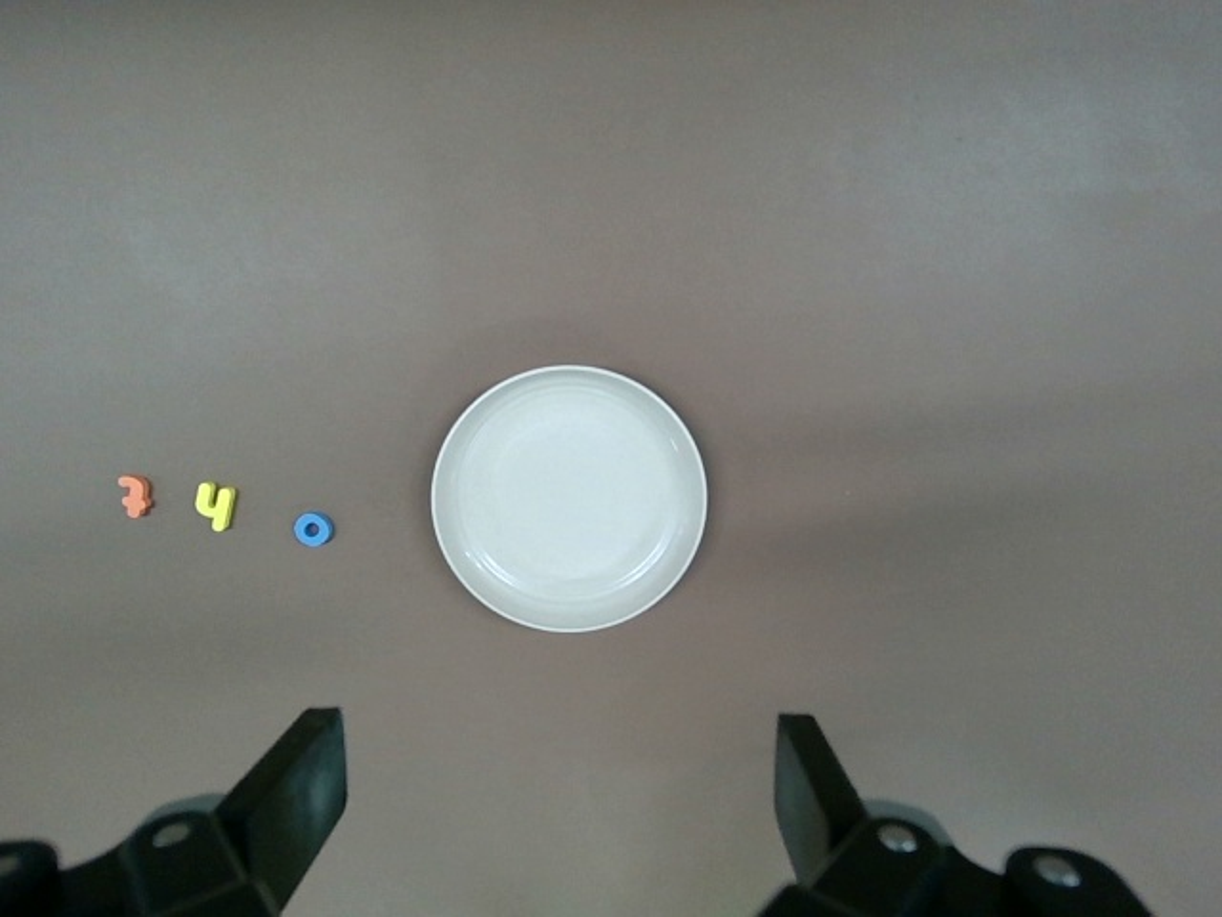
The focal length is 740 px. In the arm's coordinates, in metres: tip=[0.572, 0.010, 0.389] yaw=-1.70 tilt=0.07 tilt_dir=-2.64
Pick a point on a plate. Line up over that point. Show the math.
Plate: at (569, 491)
Spot straight below the gripper: (574, 453)
Gap right in the image ≈ -0.004 m
Gap up in the image ≈ -0.029 m
Image right, in the arm's axes = (cos(yaw), sin(yaw)) = (cos(-1.70), sin(-1.70)) = (-0.129, -0.992)
Image up, in the arm's axes = (-sin(yaw), cos(yaw)) = (0.992, -0.129)
Move = gap right · image right + gap up · image up = -0.004 · (-0.129, -0.992) + (-0.029) · (0.992, -0.129) = (-0.028, 0.008) m
New position = tip + move = (0.572, 0.010) + (-0.028, 0.008) = (0.544, 0.018) m
Length of the move = √((-0.028)² + 0.008²) = 0.029 m
Lined up before the move (within 0.02 m)? 0.029 ≥ 0.02, so no
